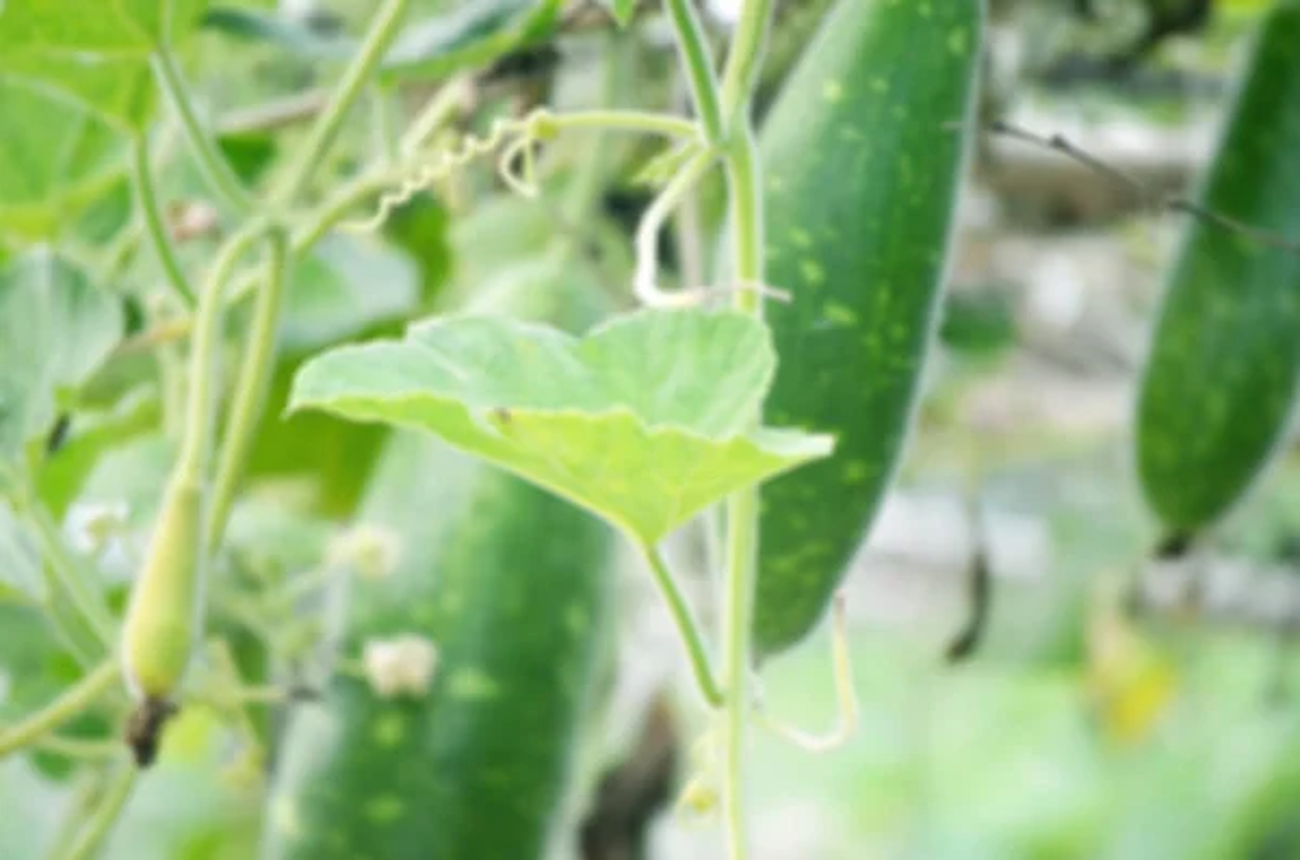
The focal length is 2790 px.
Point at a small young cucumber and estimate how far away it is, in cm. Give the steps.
Position in the image: (165, 598)
Opposite edges: (148, 700), (187, 481)
Size in pixels = √((187 − 148)² + (700 − 481)²) = 222 px
Real size ≈ 4.7 cm
Depth = focal length × real size / size in pixels = 2790 × 4.7 / 222 = 59.1 cm
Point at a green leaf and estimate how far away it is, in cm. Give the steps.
Position in the image: (581, 406)
Opposite edges: (304, 371), (828, 440)
Size in pixels = √((828 − 304)² + (440 − 371)²) = 529 px
Real size ≈ 10.6 cm
Depth = focal length × real size / size in pixels = 2790 × 10.6 / 529 = 55.9 cm
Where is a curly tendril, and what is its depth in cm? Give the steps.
Position in the image: (466, 154)
Opposite edges: (341, 226), (555, 126)
Size in pixels = √((555 − 341)² + (226 − 126)²) = 236 px
Real size ≈ 5.7 cm
Depth = focal length × real size / size in pixels = 2790 × 5.7 / 236 = 67.4 cm
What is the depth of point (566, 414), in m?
0.542
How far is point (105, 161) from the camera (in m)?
0.858
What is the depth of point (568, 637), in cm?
79.6
